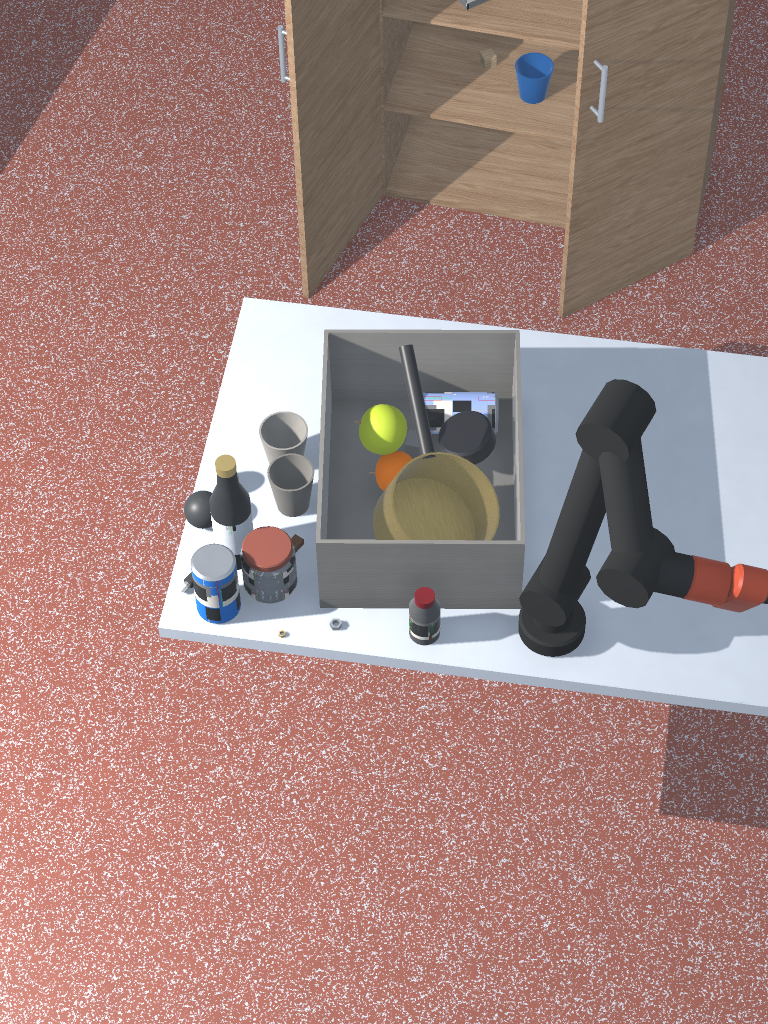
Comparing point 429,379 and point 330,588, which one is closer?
point 330,588

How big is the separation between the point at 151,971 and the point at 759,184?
7.294 feet

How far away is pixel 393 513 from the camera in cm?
327.7

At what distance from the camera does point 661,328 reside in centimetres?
470.5

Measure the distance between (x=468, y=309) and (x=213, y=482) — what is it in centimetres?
141.2

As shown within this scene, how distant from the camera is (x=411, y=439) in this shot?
3492 millimetres

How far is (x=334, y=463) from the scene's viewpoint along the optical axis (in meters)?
3.506

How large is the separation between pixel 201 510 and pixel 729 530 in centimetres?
80.5

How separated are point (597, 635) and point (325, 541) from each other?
436mm

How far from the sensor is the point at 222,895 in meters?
3.959

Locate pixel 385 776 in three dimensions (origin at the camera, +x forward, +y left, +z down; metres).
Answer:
(4.093, -0.003, 0.483)

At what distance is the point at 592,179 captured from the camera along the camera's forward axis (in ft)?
14.495

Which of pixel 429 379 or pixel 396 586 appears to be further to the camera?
pixel 429 379

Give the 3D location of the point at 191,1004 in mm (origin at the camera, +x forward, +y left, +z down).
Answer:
(3840, 330, 843)

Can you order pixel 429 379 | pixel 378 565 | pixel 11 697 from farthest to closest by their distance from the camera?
1. pixel 11 697
2. pixel 429 379
3. pixel 378 565

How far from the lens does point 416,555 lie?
3237mm

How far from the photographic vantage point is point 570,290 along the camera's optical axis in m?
4.661
